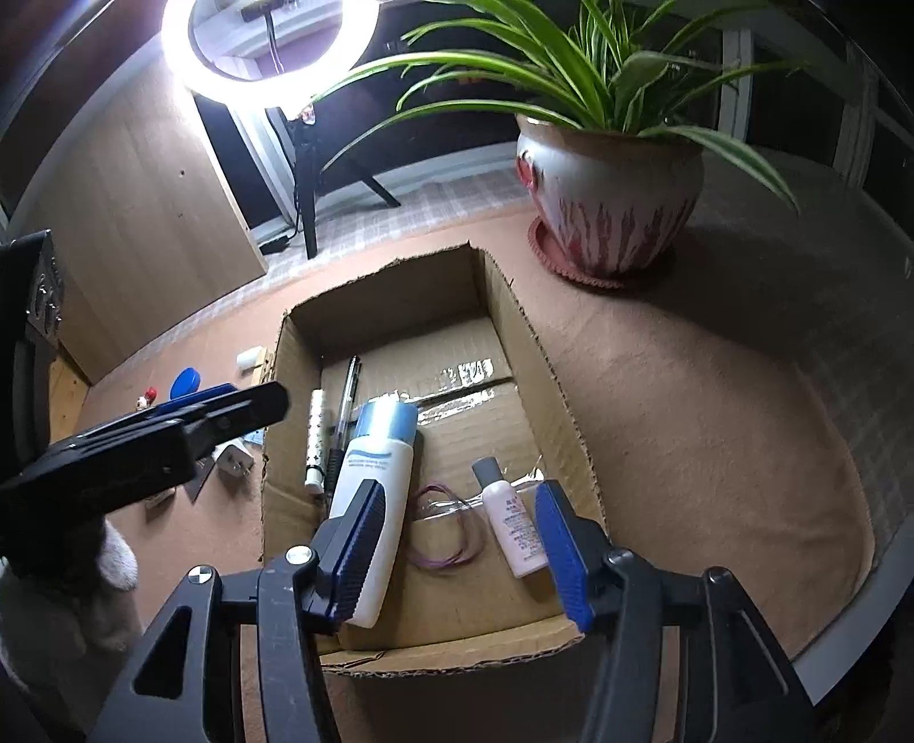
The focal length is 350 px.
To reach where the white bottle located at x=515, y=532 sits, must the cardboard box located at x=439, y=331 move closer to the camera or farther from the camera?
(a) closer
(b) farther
a

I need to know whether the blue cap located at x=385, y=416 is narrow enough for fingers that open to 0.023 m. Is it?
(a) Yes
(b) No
b

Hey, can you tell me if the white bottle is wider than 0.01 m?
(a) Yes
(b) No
a

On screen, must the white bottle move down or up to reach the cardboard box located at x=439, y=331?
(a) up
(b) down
a

